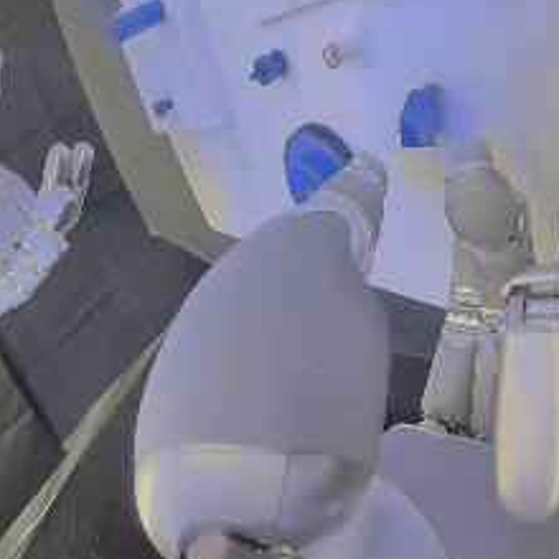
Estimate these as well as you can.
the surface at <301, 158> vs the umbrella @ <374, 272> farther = no umbrella in this image
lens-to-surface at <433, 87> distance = 13 centimetres
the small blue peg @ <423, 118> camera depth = 12 centimetres
